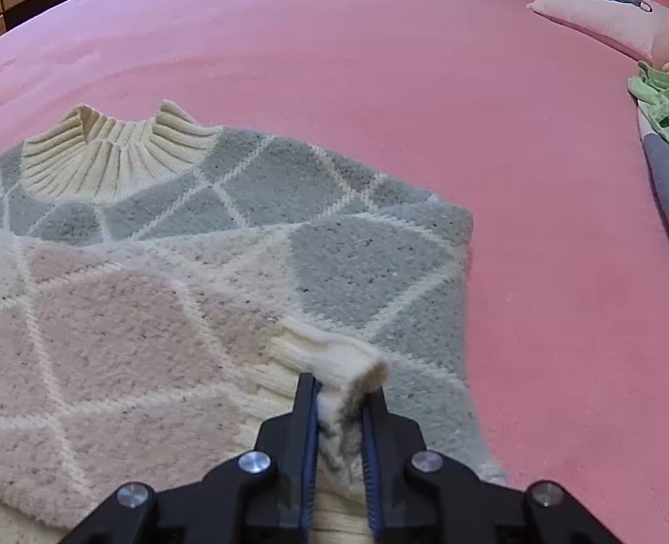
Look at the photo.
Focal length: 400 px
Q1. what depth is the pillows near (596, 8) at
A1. Roughly 64.0cm.

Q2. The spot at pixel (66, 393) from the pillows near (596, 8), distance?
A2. 112.4cm or so.

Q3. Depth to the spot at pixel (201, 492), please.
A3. Approximately 6.8cm.

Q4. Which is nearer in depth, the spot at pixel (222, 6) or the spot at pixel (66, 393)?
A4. the spot at pixel (66, 393)

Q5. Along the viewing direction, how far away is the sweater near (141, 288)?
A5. The depth is 16.2cm.

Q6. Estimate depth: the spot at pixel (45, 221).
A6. Somewhere near 20.5cm.

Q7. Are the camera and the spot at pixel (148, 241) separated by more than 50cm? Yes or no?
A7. No.

